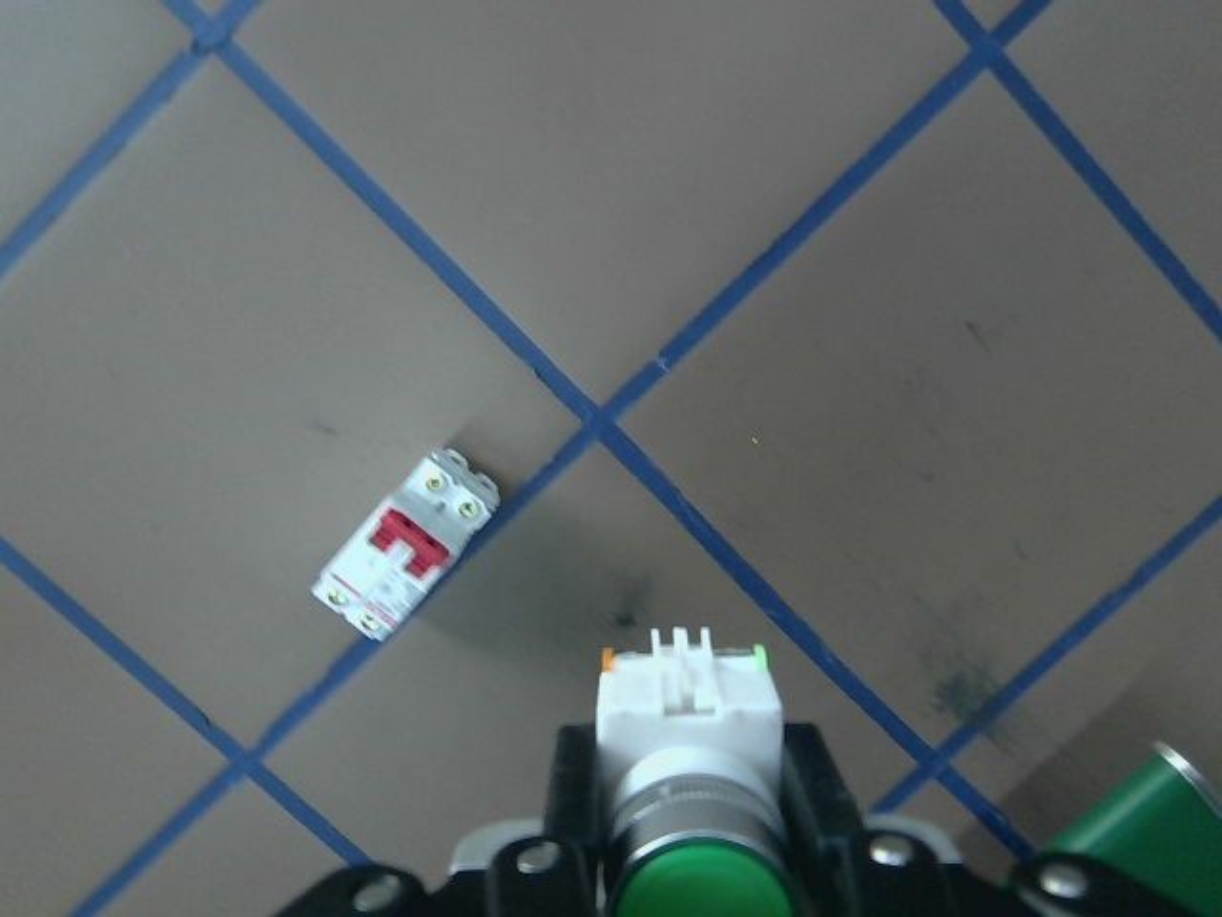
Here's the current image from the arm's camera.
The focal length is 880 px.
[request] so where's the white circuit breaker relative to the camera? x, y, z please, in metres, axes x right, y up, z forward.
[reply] (-0.092, -0.040, 0.375)
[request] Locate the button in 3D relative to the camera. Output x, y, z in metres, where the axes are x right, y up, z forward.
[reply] (0.010, -0.057, 0.118)
